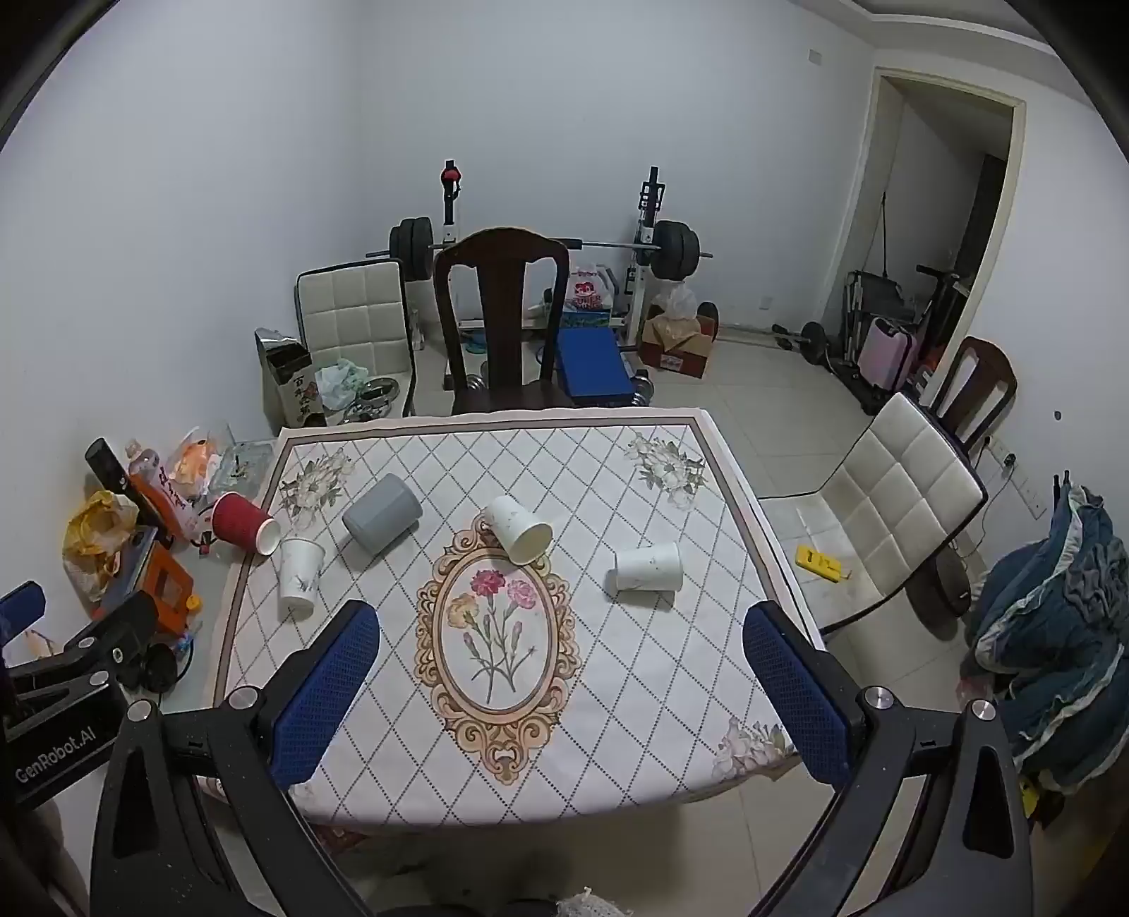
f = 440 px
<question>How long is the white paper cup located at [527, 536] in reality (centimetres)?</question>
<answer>10.1</answer>
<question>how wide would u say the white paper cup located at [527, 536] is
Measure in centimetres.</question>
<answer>6.1</answer>
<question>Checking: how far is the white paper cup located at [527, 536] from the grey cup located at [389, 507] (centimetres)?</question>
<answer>20.2</answer>
